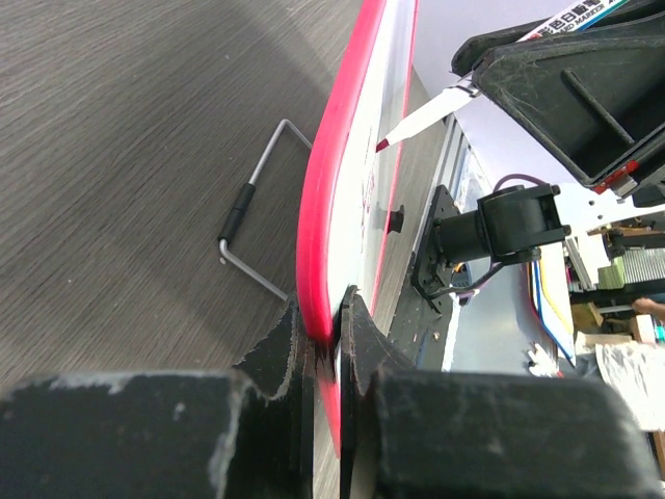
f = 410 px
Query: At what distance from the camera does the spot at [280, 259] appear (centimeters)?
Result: 32.1 centimeters.
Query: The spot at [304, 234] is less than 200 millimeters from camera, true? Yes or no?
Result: Yes.
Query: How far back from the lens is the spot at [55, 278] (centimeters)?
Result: 20.1 centimeters.
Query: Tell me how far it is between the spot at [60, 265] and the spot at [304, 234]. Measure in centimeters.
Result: 17.3 centimeters.
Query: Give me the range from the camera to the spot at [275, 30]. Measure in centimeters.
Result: 38.4 centimeters.
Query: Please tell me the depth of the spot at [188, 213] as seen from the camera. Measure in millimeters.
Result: 267 millimeters.
